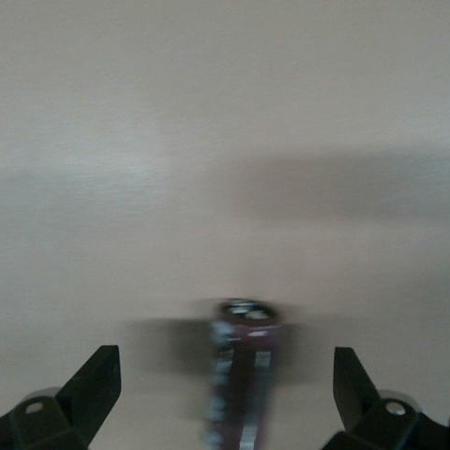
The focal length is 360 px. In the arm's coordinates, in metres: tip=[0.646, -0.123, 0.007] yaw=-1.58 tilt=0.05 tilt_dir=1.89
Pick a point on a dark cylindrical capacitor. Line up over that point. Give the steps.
Dark cylindrical capacitor: pixel (245, 327)
Spot straight below the gripper: (226, 366)
Offset right in the picture ≈ 0.010 m
Offset up in the picture ≈ 0.024 m
Picture right, in the arm's axes = (cos(yaw), sin(yaw)) = (cos(-1.58), sin(-1.58)) = (-0.009, -1.000)
Picture up, in the arm's axes = (-sin(yaw), cos(yaw)) = (1.000, -0.009)
Move = offset right · picture right + offset up · picture up = 0.010 · (-0.009, -1.000) + 0.024 · (1.000, -0.009) = (0.024, -0.010) m
New position = tip + move = (0.646, -0.123) + (0.024, -0.010) = (0.670, -0.133) m
Distance to move = √(0.024² + (-0.010)²) = 0.026 m
Lined up before moving (within 0.02 m)? 0.026 ≥ 0.02, so no
